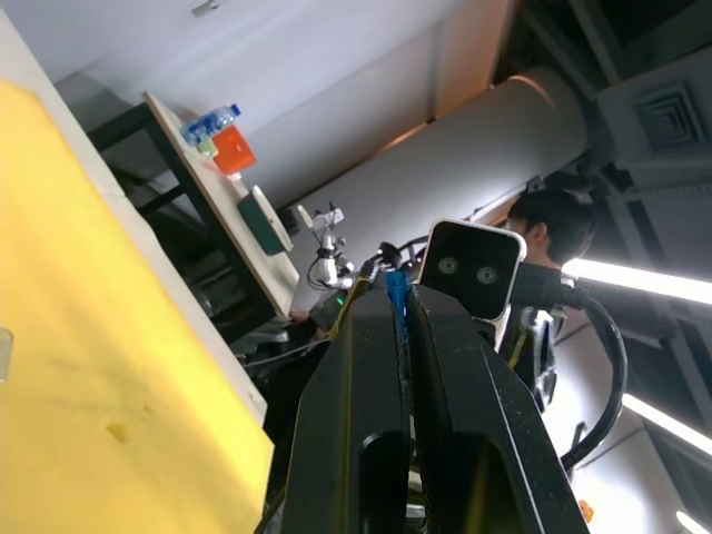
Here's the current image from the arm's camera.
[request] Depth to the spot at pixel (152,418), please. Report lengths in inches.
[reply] 13.2
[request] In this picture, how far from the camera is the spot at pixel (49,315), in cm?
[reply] 29.5
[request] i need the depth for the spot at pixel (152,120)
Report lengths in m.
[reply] 1.104
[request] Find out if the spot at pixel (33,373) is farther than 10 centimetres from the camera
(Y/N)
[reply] Y.
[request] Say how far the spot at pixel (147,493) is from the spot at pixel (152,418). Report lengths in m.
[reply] 0.067
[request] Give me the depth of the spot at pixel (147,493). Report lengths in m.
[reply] 0.280
